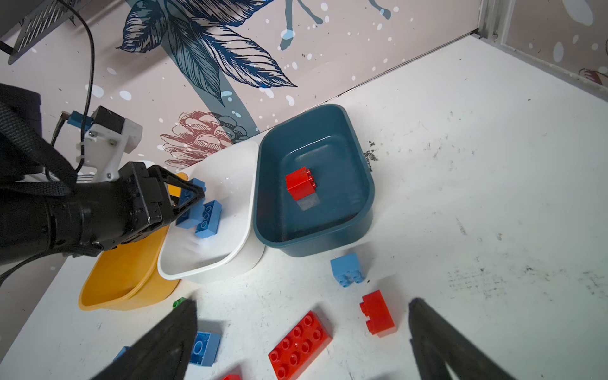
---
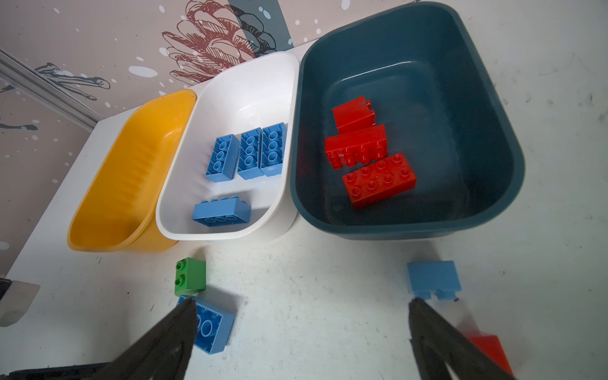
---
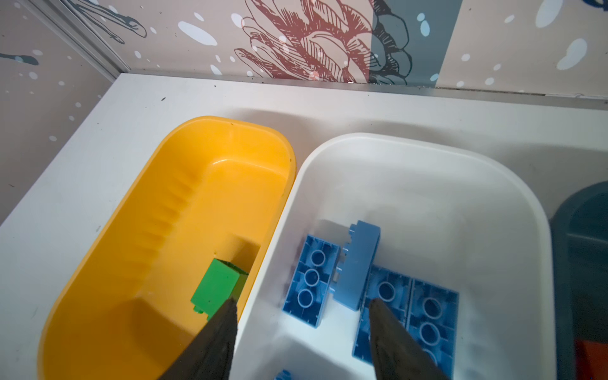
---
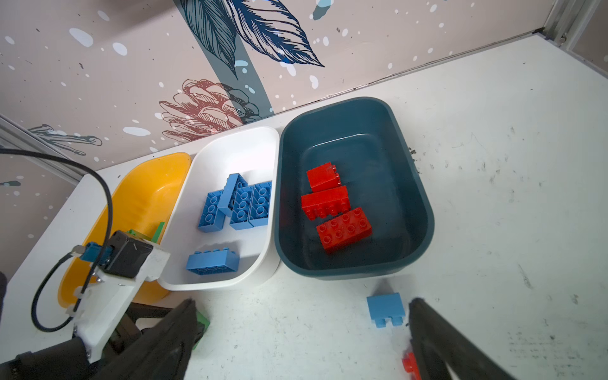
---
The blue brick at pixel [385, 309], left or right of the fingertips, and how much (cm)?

7.9 to the right

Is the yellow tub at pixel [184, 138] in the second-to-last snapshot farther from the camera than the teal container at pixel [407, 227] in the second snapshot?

yes

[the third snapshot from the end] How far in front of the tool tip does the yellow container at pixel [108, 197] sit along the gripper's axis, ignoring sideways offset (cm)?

23.4

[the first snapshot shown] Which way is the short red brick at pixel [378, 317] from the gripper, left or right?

right

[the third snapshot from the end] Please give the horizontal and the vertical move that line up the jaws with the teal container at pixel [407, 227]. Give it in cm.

7.1 to the right, 0.1 up

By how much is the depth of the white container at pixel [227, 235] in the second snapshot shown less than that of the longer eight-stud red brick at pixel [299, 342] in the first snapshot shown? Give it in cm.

3.7

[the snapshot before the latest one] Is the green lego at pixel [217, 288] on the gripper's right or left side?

left

